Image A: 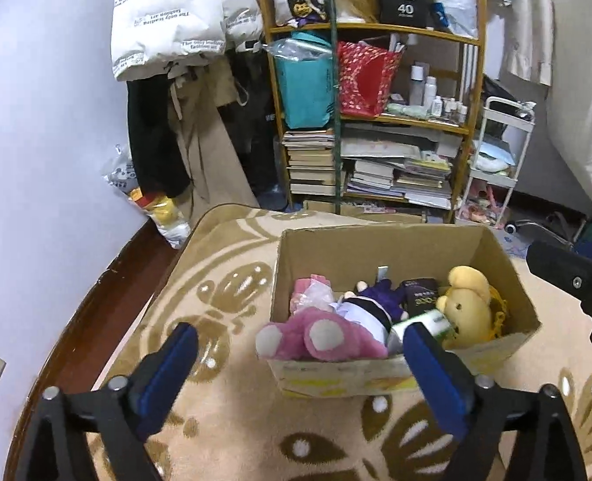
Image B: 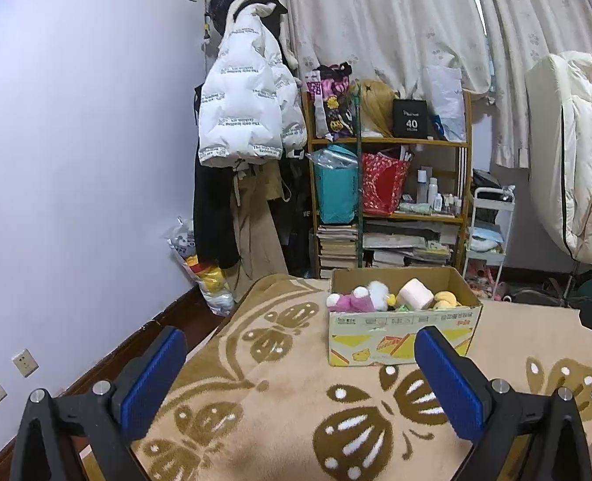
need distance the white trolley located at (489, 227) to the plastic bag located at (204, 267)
1350 mm
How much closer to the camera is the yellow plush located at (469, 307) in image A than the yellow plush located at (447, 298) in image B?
190 mm
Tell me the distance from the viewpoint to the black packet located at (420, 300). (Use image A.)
297 mm
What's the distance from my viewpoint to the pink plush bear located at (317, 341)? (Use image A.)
152 mm
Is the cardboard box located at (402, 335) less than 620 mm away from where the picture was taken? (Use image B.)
yes
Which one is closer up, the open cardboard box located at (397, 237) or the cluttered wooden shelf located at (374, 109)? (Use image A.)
the open cardboard box
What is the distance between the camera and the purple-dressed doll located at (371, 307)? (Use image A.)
273 mm
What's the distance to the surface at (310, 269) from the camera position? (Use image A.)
316 mm
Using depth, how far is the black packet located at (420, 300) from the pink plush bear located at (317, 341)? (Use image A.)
201 mm
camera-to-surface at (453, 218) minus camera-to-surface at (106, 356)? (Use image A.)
213 mm
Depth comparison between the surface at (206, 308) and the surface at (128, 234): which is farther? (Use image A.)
the surface at (128, 234)
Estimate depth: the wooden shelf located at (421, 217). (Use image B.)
1077 mm
